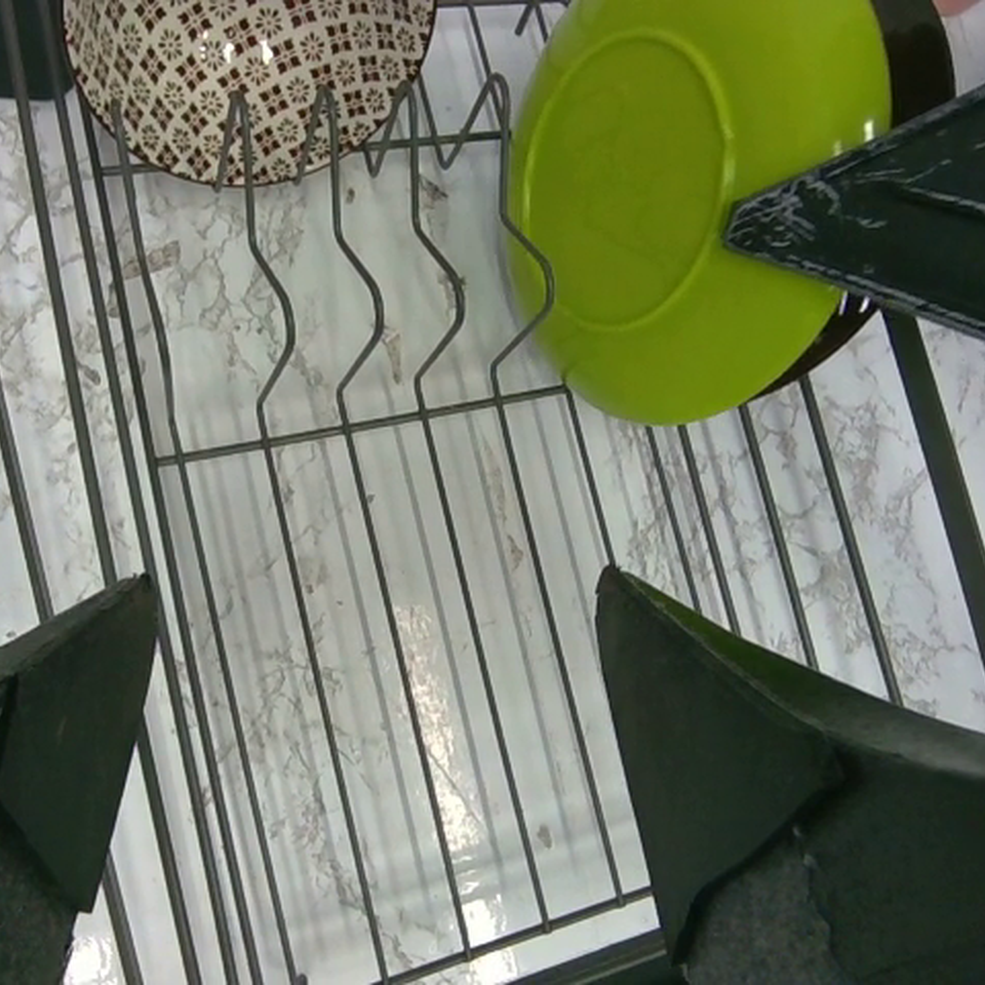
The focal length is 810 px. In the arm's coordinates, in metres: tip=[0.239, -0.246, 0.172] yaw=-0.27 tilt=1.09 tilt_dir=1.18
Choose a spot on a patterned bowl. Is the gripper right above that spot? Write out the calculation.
Patterned bowl: pixel (169, 60)
Spot straight below the gripper: (284, 625)
Error right in the image ≈ -0.050 m
Error up in the image ≈ 0.196 m
Image right, in the arm's axes = (cos(yaw), sin(yaw)) = (cos(-0.27), sin(-0.27)) = (0.964, -0.267)
Image up, in the arm's axes = (-sin(yaw), cos(yaw)) = (0.267, 0.964)
Move = error right · image right + error up · image up = -0.050 · (0.964, -0.267) + 0.196 · (0.267, 0.964) = (0.004, 0.202) m
Goal = tip + move = (0.239, -0.246) + (0.004, 0.202) = (0.243, -0.044) m
Distance to move = √(0.004² + 0.202²) = 0.202 m
Lined up (within 0.02 m)? 0.202 ≥ 0.02, so no
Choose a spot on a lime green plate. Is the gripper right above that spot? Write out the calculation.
Lime green plate: pixel (670, 107)
Spot straight below the gripper: (284, 625)
Error right in the image ≈ 0.093 m
Error up in the image ≈ 0.141 m
Image right, in the arm's axes = (cos(yaw), sin(yaw)) = (cos(-0.27), sin(-0.27)) = (0.964, -0.267)
Image up, in the arm's axes = (-sin(yaw), cos(yaw)) = (0.267, 0.964)
Move = error right · image right + error up · image up = 0.093 · (0.964, -0.267) + 0.141 · (0.267, 0.964) = (0.127, 0.111) m
Goal = tip + move = (0.239, -0.246) + (0.127, 0.111) = (0.366, -0.135) m
Distance to move = √(0.127² + 0.111²) = 0.169 m
Lined up (within 0.02 m)? 0.169 ≥ 0.02, so no
